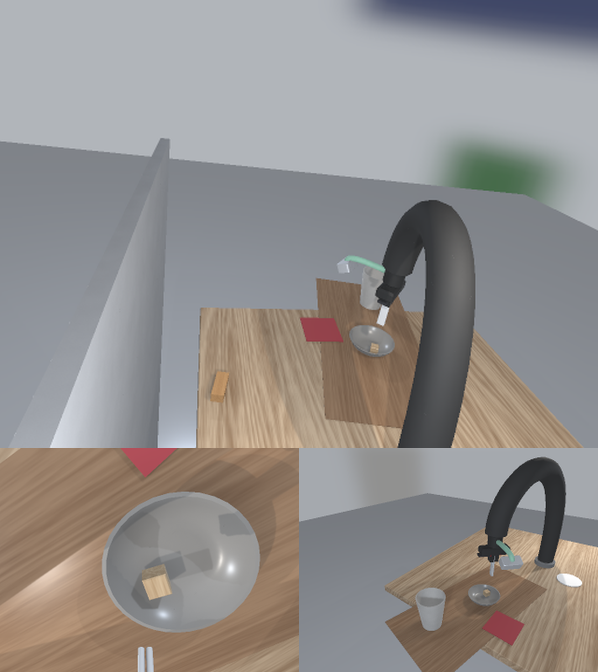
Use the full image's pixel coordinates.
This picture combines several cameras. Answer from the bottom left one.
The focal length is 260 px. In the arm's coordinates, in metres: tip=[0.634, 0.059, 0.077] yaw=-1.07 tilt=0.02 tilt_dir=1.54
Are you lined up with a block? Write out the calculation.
Block: at (156, 581)
Going straight down, the gripper lands at: (145, 587)
Error right in the picture: about 0.009 m
Error up in the picture: about 0.005 m
Picture right, in the arm's axes = (cos(yaw), sin(yaw)) = (cos(-1.07), sin(-1.07)) = (0.480, -0.877)
Picture up, in the arm's axes = (-sin(yaw), cos(yaw)) = (0.877, 0.480)
Move = error right * picture right + error up * picture up = 0.009 * (0.480, -0.877) + 0.005 * (0.877, 0.480) = (0.009, -0.005) m
Target = tip + move = (0.634, 0.059) + (0.009, -0.005) = (0.643, 0.054) m
Distance to move = sqrt(0.009^2 + (-0.005)^2) = 0.010 m
Lined up (within 0.02 m)? 0.010 < 0.02, so yes
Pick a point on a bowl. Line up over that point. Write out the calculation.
Bowl: at (191, 556)
Going straight down, the gripper lands at: (145, 587)
Error right in the picture: about 0.037 m
Error up in the picture: about 0.016 m
Picture right, in the arm's axes = (cos(yaw), sin(yaw)) = (cos(-1.07), sin(-1.07)) = (0.480, -0.877)
Picture up, in the arm's axes = (-sin(yaw), cos(yaw)) = (0.877, 0.480)
Move = error right * picture right + error up * picture up = 0.037 * (0.480, -0.877) + 0.016 * (0.877, 0.480) = (0.032, -0.025) m
Target = tip + move = (0.634, 0.059) + (0.032, -0.025) = (0.666, 0.034) m
Distance to move = sqrt(0.032^2 + (-0.025)^2) = 0.041 m
Lined up before moving (within 0.02 m)? 0.041 >= 0.02, so no
